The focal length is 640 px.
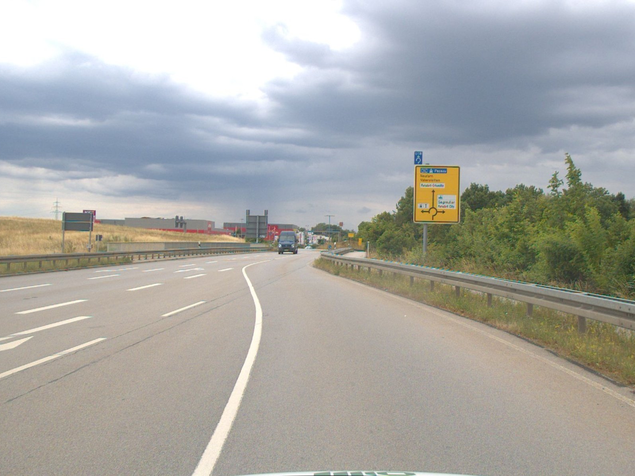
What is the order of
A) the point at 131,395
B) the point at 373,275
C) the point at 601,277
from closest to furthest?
the point at 131,395 < the point at 601,277 < the point at 373,275

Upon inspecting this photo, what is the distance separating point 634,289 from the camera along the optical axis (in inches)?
628

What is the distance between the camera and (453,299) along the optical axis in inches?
562

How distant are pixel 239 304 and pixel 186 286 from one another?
230 inches

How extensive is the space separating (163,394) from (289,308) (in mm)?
8001

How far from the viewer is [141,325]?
1145cm

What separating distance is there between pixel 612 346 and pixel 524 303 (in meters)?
4.84

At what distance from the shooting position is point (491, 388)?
21.7 feet

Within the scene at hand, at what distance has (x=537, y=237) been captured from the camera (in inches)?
843

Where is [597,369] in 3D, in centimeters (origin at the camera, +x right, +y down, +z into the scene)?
(332, 148, 753)

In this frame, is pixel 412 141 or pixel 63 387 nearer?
pixel 63 387

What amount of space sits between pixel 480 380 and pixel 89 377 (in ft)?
14.2

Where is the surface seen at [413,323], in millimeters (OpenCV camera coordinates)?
(1768, 1500, 11752)

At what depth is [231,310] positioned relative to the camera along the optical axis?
13846mm

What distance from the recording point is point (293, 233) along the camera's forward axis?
2998 inches

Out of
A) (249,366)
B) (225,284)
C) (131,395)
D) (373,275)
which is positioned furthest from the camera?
(373,275)

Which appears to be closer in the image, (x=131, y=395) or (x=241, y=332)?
(x=131, y=395)

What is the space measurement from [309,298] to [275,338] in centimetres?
656

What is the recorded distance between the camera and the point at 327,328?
36.7 ft

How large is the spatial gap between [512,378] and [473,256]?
69.2ft

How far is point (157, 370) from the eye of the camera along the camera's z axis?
24.8ft

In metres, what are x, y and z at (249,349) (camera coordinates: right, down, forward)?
(-0.95, 1.49, 8.99)

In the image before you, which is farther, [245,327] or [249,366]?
[245,327]
